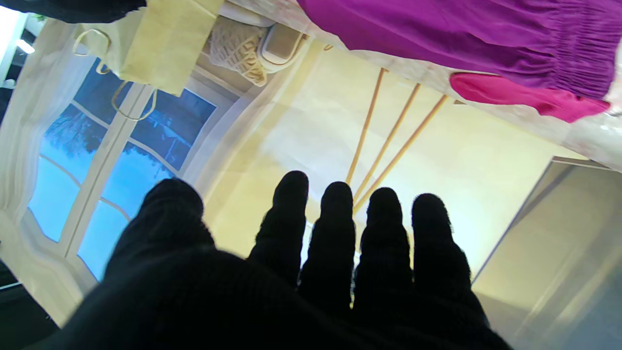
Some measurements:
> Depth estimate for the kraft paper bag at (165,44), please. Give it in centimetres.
43.4 cm
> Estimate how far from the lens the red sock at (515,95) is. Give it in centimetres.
36.7 cm
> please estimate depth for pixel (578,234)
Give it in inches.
18.7 in
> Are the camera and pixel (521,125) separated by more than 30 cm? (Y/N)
Y
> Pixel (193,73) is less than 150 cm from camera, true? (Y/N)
Y
